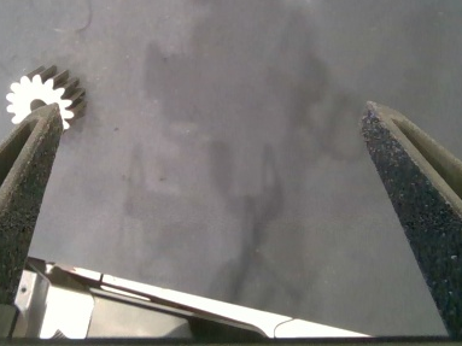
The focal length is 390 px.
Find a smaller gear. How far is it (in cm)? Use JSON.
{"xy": [45, 88], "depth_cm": 28.0}
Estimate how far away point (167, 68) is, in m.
0.29
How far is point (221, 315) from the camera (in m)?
0.45
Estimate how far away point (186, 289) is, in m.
0.38
